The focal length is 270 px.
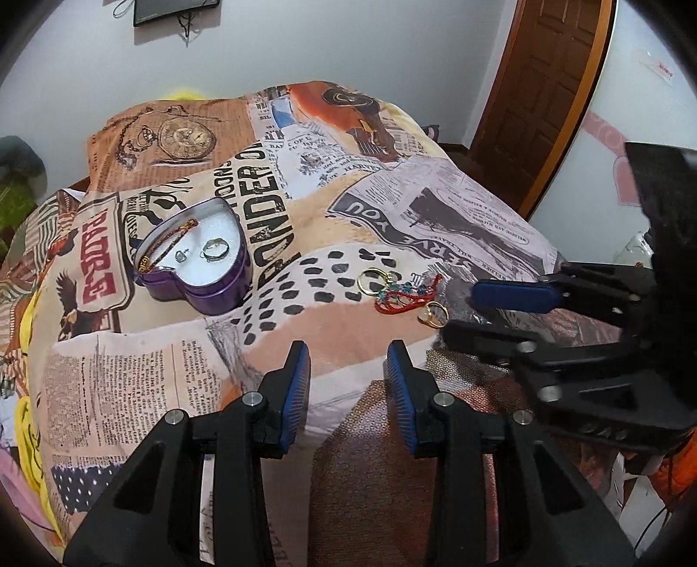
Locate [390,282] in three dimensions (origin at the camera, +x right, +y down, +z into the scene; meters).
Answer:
(0.028, 0.001, 0.177)

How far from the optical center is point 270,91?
0.624 metres

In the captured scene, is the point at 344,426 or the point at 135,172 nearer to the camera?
the point at 344,426

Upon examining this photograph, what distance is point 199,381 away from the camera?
0.145 meters

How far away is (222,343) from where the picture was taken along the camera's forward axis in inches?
6.61

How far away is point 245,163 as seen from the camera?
291 millimetres

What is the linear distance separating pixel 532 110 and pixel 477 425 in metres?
2.077

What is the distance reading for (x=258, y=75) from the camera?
982 mm

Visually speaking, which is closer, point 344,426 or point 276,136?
point 344,426

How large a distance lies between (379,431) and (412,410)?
0.041 metres

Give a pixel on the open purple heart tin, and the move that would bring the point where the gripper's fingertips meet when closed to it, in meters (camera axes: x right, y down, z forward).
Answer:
(204, 278), offset (-0.102, -0.036, 0.041)

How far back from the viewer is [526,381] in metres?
0.083

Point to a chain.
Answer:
[167,239]

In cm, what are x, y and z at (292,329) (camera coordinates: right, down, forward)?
(-3.2, 2.6, 14.4)

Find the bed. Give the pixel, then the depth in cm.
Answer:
[392, 210], 25.4 cm

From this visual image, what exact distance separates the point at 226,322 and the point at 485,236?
0.262m

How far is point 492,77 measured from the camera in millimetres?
1375

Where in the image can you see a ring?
(214, 250)

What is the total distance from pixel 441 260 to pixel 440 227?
8.0cm

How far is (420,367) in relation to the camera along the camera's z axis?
0.441ft

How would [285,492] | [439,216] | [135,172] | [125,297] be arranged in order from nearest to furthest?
[285,492] < [125,297] < [439,216] < [135,172]
